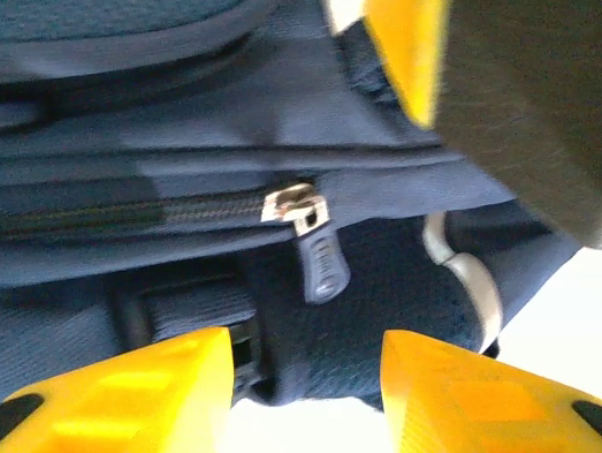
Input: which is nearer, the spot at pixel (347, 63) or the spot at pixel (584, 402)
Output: It's the spot at pixel (584, 402).
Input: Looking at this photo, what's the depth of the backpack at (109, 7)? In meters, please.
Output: The camera is 0.076 meters from the backpack at (109, 7).
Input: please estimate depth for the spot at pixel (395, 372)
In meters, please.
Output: About 0.085 meters from the camera.
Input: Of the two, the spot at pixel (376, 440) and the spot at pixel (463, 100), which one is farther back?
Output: The spot at pixel (376, 440) is further.
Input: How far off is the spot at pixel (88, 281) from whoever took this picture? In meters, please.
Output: Somewhere near 0.115 meters.
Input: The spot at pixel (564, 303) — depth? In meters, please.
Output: Close to 0.282 meters.
